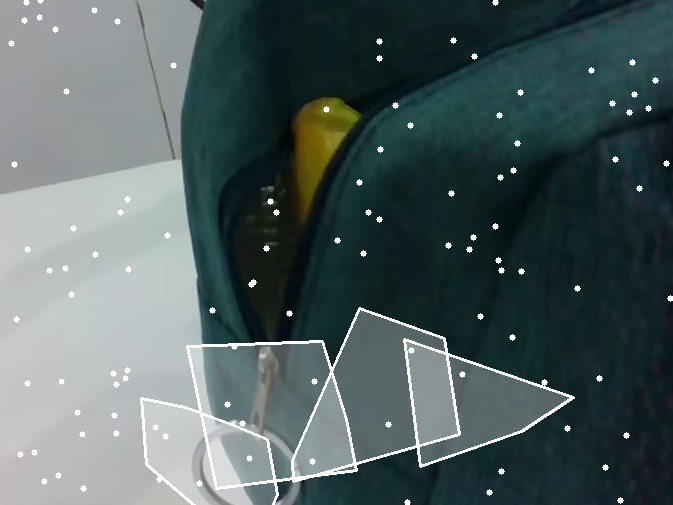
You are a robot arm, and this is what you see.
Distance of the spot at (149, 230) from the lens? Approx. 0.581 m.
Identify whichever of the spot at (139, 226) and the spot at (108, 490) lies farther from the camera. The spot at (139, 226).
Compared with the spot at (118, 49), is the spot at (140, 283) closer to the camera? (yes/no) Yes.
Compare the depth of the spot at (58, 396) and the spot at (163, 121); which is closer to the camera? The spot at (58, 396).
